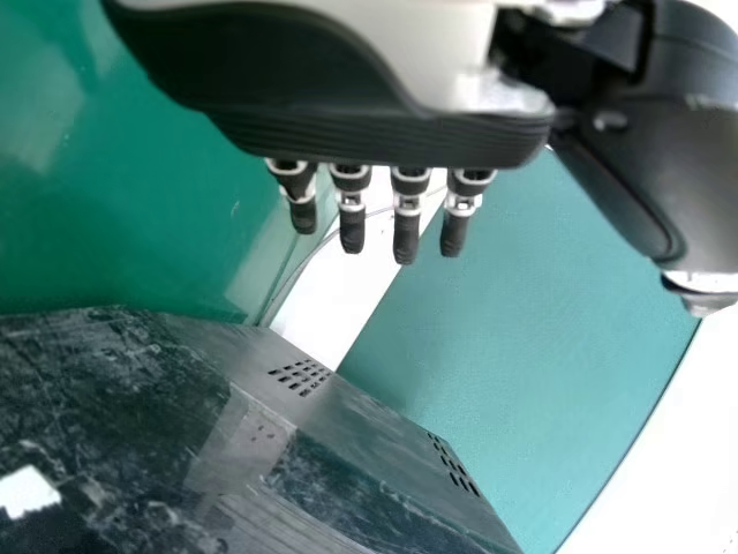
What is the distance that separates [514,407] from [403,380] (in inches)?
6.82

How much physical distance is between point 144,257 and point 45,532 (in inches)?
7.13

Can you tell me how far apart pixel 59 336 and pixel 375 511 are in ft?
0.46

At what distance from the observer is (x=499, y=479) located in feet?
2.03

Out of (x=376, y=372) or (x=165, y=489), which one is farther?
(x=376, y=372)

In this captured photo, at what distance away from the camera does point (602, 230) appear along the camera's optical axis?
0.62m

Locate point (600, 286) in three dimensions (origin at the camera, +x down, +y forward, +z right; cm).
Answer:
(3.2, 62.0, 33.1)

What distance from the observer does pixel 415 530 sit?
0.530 ft

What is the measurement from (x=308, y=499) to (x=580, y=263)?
0.58m

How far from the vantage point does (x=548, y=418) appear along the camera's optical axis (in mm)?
622

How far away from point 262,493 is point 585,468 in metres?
0.66

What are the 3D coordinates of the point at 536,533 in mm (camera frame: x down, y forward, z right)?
(439, 621, 257)

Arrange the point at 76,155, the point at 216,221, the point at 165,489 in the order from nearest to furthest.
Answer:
the point at 165,489, the point at 76,155, the point at 216,221

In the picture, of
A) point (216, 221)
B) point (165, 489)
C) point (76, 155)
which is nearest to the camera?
point (165, 489)

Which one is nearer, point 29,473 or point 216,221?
point 29,473

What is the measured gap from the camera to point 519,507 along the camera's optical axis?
0.62 metres

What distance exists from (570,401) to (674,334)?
203 mm

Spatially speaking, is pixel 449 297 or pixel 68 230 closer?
pixel 68 230

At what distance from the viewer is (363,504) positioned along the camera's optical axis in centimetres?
16.2

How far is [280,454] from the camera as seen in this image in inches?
6.57

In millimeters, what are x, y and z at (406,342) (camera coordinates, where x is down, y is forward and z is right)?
(109, 631, 39)

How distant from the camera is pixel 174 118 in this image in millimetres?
197

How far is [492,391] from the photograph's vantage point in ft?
2.06
